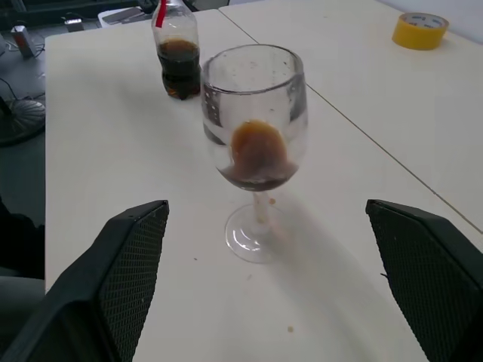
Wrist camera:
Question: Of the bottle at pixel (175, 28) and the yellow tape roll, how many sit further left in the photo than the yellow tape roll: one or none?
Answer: one

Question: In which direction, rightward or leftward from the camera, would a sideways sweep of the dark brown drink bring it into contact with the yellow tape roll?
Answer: rightward

